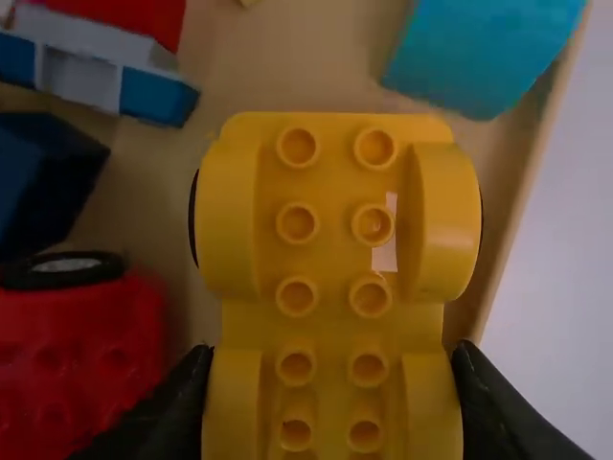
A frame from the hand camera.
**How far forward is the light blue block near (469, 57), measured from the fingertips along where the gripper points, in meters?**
About 0.023 m.

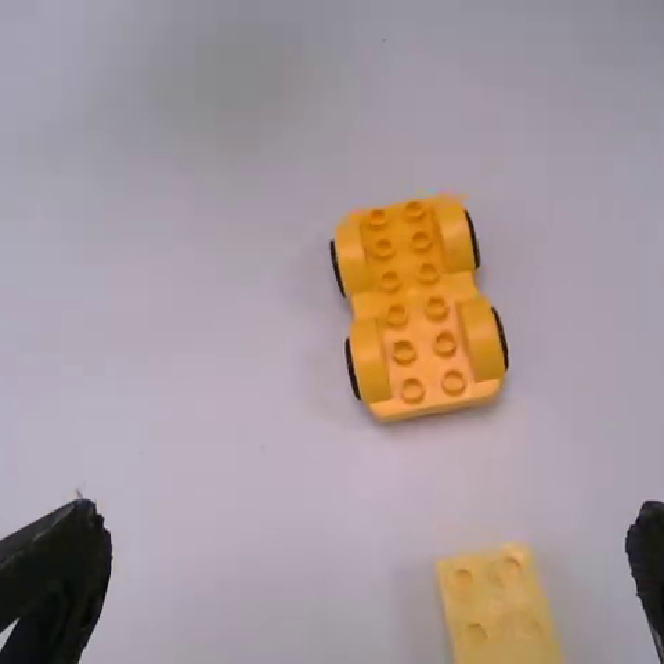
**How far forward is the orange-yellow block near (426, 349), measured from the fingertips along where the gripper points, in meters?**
About 0.118 m.

